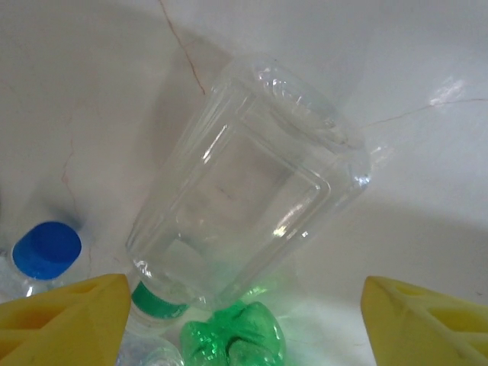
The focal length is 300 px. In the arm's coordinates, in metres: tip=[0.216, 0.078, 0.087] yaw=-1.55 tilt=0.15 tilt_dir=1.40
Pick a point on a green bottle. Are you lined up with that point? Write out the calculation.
Green bottle: at (242, 335)
Where the gripper would land: (267, 188)
Error right in the picture ~ -0.008 m
Error up in the picture ~ -0.074 m
Picture right, in the arm's axes = (cos(yaw), sin(yaw)) = (cos(-1.55), sin(-1.55)) = (0.021, -1.000)
Picture up, in the arm's axes = (-sin(yaw), cos(yaw)) = (1.000, 0.021)
Move = error right * picture right + error up * picture up = -0.008 * (0.021, -1.000) + (-0.074) * (1.000, 0.021) = (-0.074, 0.006) m
Goal = tip + move = (0.216, 0.078) + (-0.074, 0.006) = (0.142, 0.084) m
Length of the move = sqrt((-0.074)**2 + 0.006**2) = 0.074 m
Lined up (within 0.02 m)? 0.074 >= 0.02, so no
